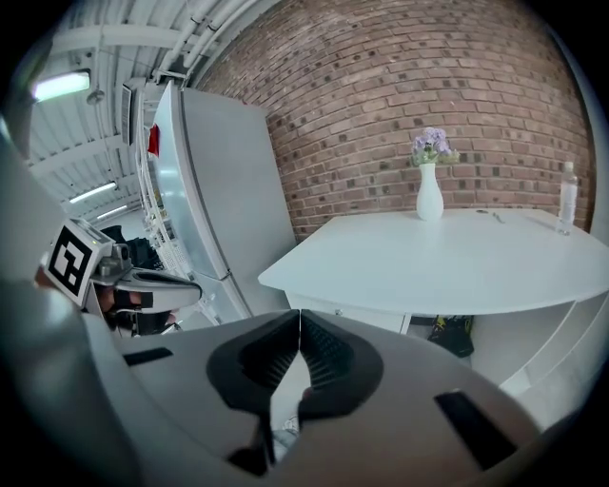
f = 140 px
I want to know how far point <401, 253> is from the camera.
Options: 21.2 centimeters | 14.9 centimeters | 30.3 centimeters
30.3 centimeters
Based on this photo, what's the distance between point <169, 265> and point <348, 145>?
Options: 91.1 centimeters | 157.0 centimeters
157.0 centimeters
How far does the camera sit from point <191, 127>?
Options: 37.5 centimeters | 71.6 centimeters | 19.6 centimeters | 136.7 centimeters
37.5 centimeters
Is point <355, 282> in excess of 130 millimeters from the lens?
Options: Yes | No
Yes
